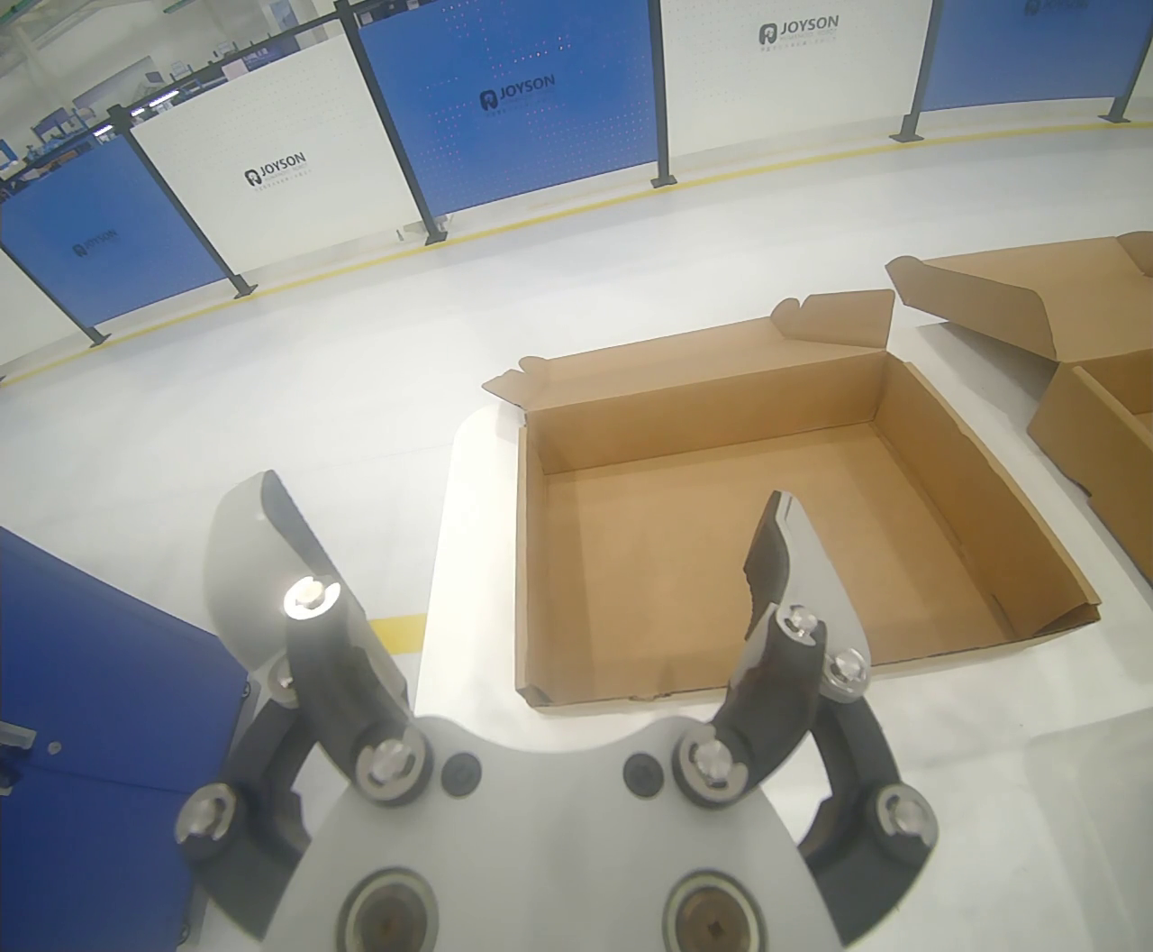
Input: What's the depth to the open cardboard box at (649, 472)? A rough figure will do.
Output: 40 cm
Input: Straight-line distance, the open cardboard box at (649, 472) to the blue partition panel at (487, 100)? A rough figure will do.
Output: 282 cm
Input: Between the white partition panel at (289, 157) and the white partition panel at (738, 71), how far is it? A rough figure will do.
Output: 263 cm
